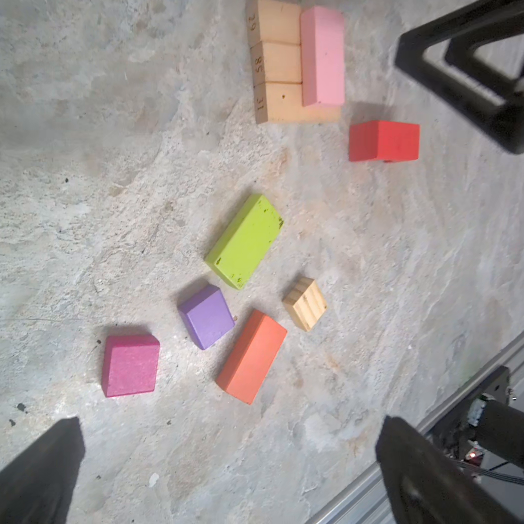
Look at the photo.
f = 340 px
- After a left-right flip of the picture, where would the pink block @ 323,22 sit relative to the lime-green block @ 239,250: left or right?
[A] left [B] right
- A
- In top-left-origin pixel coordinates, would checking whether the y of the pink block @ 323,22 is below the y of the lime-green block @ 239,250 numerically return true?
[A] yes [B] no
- A
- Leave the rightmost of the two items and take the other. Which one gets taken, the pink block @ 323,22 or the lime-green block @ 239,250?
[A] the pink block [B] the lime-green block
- B
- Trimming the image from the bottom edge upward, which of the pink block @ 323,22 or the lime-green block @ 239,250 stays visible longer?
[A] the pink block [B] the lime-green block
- A
